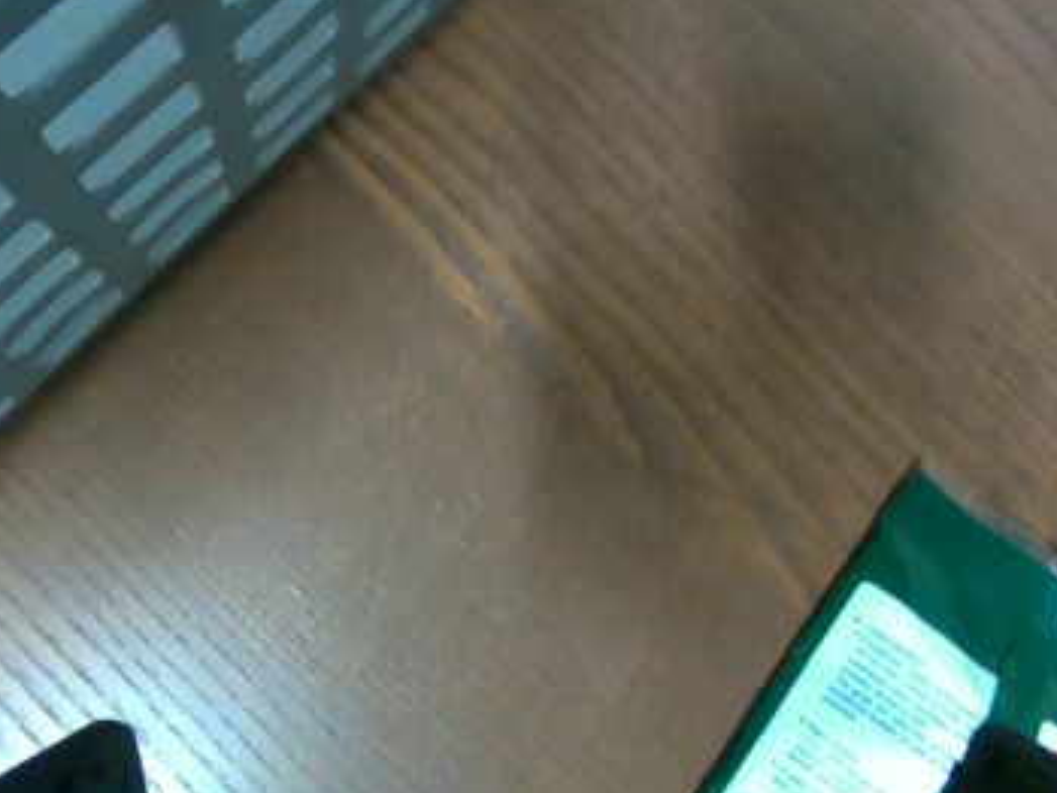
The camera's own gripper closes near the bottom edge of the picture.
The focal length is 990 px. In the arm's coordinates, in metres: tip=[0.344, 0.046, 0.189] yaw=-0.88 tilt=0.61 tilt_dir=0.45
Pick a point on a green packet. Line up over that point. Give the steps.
Green packet: pixel (961, 634)
Where the gripper would land: (427, 637)
Gap right in the picture ≈ 0.162 m
Gap up in the picture ≈ 0.002 m
Picture right, in the arm's axes = (cos(yaw), sin(yaw)) = (cos(-0.88), sin(-0.88)) = (0.637, -0.771)
Picture up, in the arm's axes = (-sin(yaw), cos(yaw)) = (0.771, 0.637)
Move = gap right * picture right + gap up * picture up = 0.162 * (0.637, -0.771) + 0.002 * (0.771, 0.637) = (0.105, -0.124) m
New position = tip + move = (0.344, 0.046) + (0.105, -0.124) = (0.449, -0.078) m
Length of the move = sqrt(0.105^2 + (-0.124)^2) = 0.162 m
Lined up already (within 0.02 m)? 0.162 >= 0.02, so no
